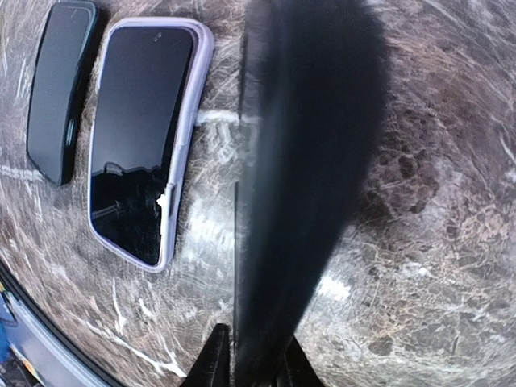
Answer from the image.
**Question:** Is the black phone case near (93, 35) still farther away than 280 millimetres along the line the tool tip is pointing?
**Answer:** No.

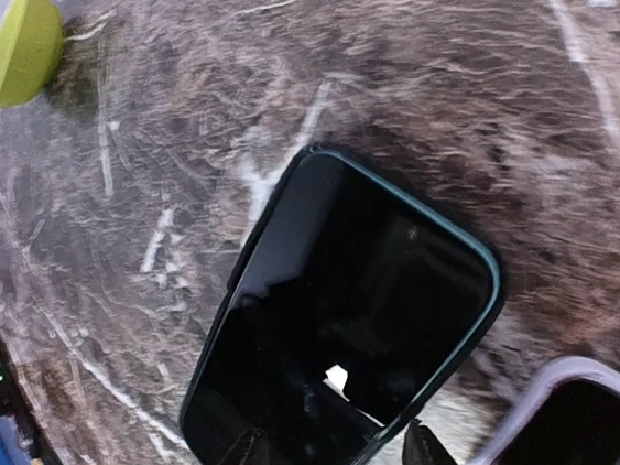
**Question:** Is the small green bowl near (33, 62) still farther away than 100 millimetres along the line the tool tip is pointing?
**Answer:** Yes.

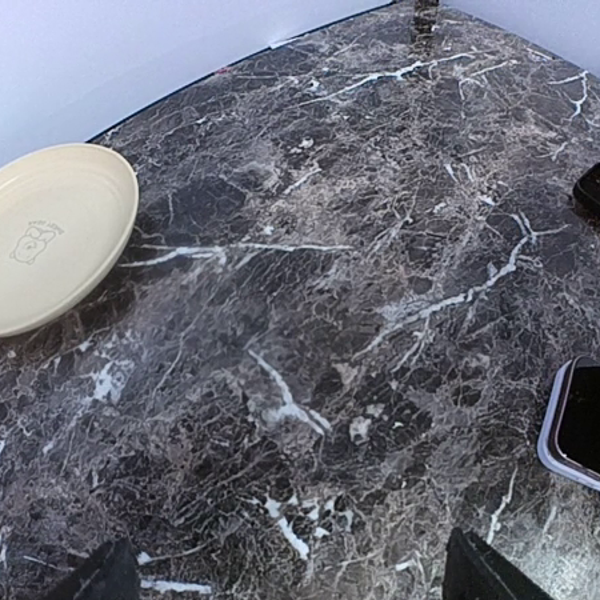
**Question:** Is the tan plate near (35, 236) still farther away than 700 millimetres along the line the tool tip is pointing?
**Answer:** No.

